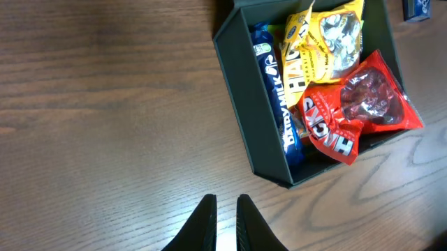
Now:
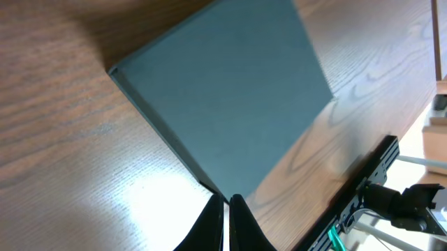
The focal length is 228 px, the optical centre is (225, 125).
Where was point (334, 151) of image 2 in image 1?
[413, 198]
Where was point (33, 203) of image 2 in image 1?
[110, 131]
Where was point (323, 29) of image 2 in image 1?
[408, 58]
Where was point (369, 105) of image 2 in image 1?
out of view
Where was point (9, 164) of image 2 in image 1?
[107, 91]
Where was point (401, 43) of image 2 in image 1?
out of view
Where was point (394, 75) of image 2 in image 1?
out of view
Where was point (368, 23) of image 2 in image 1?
out of view
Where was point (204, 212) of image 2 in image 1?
on the gripper
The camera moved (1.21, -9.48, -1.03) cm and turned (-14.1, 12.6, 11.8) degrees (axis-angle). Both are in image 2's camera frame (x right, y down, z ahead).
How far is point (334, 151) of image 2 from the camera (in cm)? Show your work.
Same point in image 1: (413, 198)
Lens distortion: small
Corrected for the turn = (413, 198) rotated by (14.1, -12.6, -11.8) degrees = (341, 106)
Disparity in y = 106 - 151 = -45 px
Pixels from centre = 106 - 125 = -19 px
Depth = (focal length * move down - pixels from centre * move ahead) / disparity = (228 * (-9.48) - (-19) * (-1.03)) / (-45) = (-2161.44 - 19.57) / (-45) = -2181.01 / (-45) = 48.5 cm
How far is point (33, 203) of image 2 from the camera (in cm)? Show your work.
Same point in image 1: (110, 131)
Lens distortion: small
Corrected for the turn = (110, 131) rotated by (14.1, -12.6, -11.8) degrees = (34, 104)
Disparity in y = 104 - 203 = -99 px
Pixels from centre = 104 - 125 = -21 px
Depth = (focal length * move down - pixels from centre * move ahead) / disparity = (228 * (-9.48) - (-21) * (-1.03)) / (-99) = (-2161.44 - 21.63) / (-99) = -2183.07 / (-99) = 22.1 cm
